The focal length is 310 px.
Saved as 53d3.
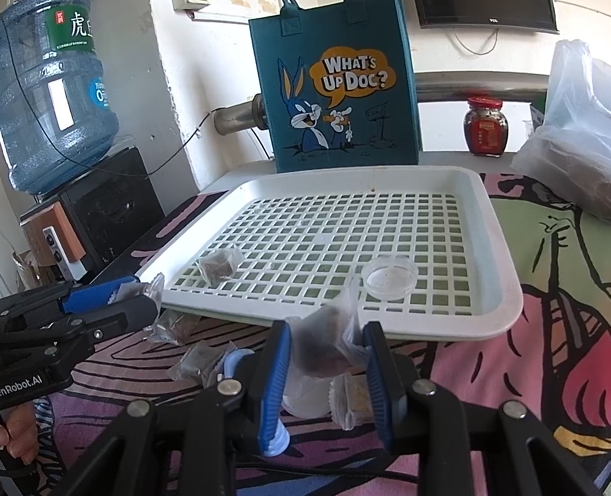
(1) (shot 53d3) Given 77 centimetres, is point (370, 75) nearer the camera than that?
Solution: yes
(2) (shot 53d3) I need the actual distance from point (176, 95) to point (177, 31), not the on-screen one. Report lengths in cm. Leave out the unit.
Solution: 15.1
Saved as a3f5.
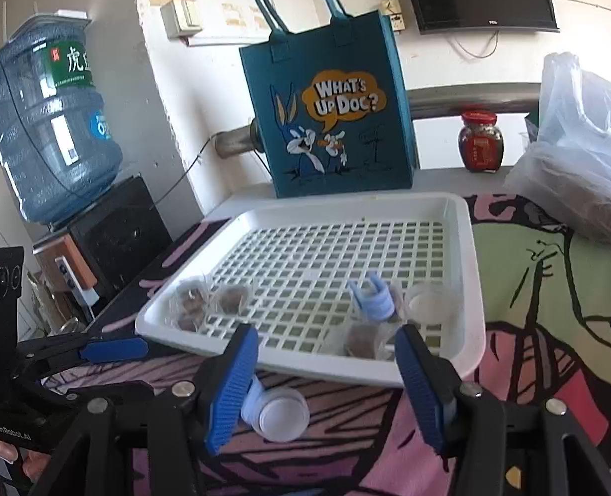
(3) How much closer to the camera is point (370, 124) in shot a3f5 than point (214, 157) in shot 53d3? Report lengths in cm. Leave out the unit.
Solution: 17.7
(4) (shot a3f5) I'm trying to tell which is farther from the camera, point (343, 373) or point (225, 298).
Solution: point (225, 298)
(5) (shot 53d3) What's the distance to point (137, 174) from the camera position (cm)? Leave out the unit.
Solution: 53.4
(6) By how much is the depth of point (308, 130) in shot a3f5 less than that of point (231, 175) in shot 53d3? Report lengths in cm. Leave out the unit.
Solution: 11.2
